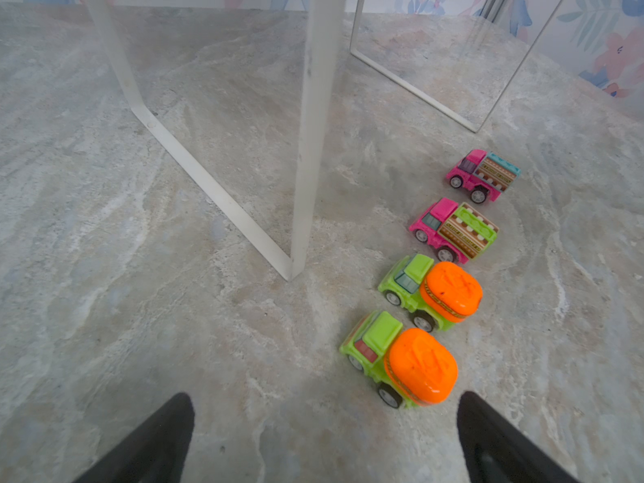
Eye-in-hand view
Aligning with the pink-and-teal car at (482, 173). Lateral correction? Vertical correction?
right 0.138 m, up 0.037 m

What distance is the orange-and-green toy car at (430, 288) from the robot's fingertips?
0.086 m

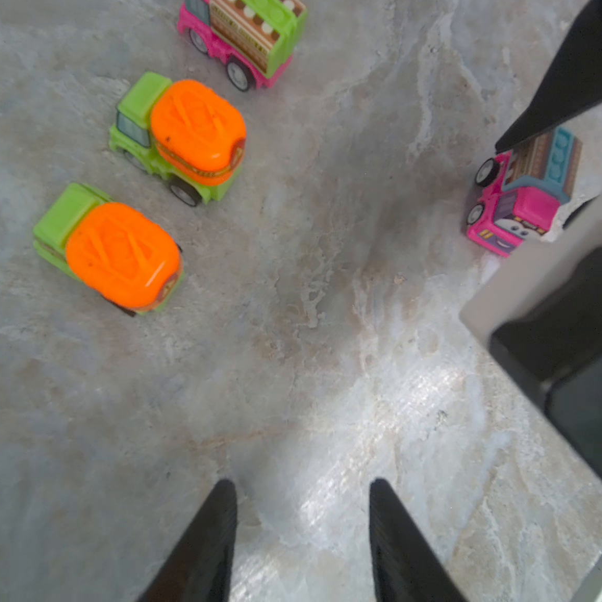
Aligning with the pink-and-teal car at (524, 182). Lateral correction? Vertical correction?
right 0.098 m, up 0.061 m

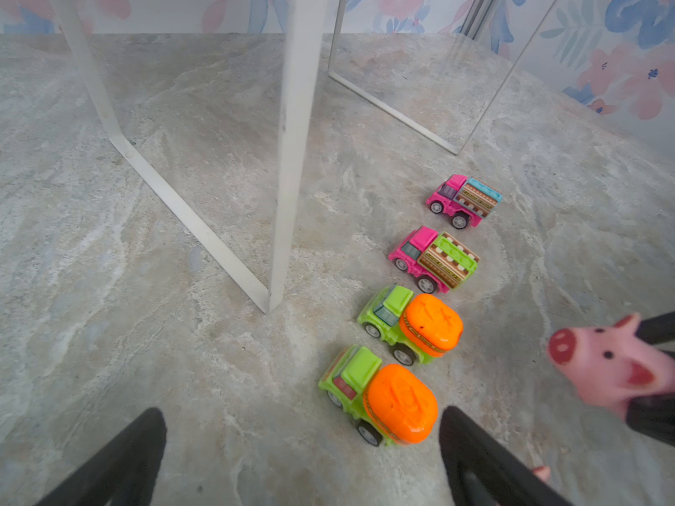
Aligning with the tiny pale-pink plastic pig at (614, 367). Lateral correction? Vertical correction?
right 0.125 m, up 0.002 m

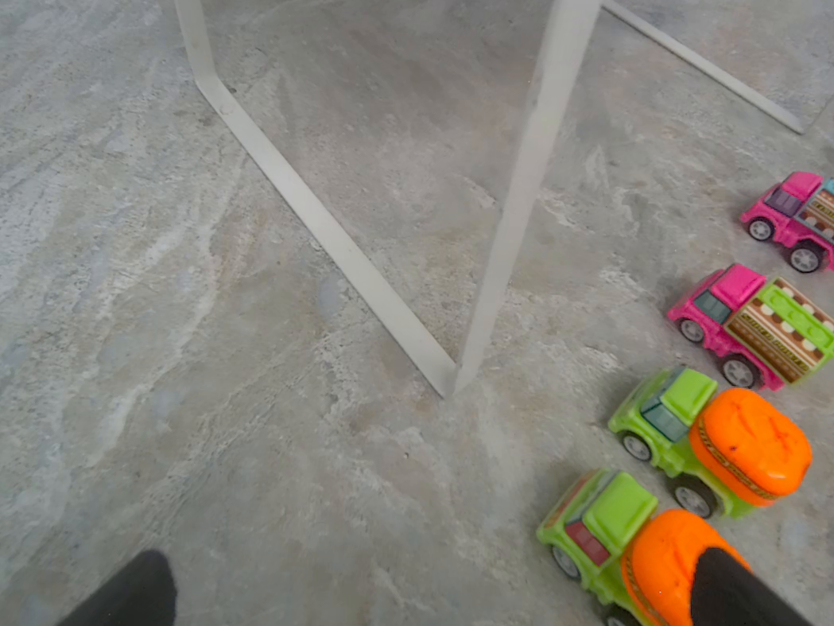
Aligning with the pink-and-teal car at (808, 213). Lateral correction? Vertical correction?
right 0.173 m, up 0.000 m

